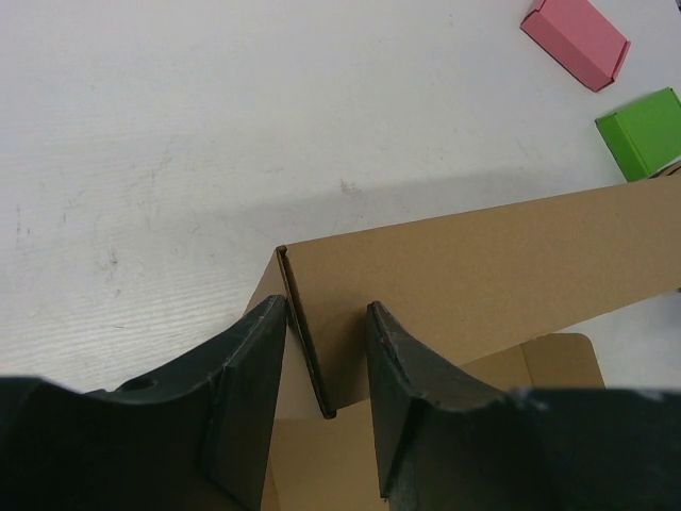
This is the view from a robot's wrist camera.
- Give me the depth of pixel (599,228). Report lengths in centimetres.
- roughly 21.1 cm
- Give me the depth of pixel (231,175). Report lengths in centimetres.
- roughly 33.6 cm
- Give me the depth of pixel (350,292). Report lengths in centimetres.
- roughly 15.8 cm
